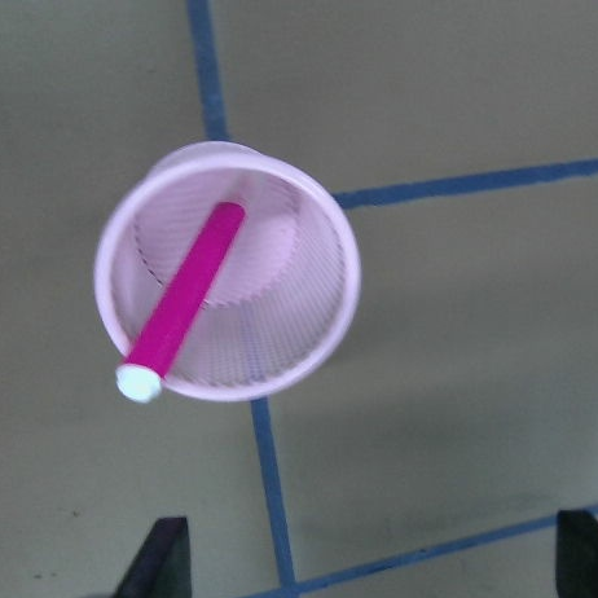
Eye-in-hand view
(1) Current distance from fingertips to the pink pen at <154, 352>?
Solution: 9.4 cm
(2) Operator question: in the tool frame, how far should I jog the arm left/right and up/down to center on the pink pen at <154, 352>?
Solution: left by 7.0 cm, then up by 3.8 cm
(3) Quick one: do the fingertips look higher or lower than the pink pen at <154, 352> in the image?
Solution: lower
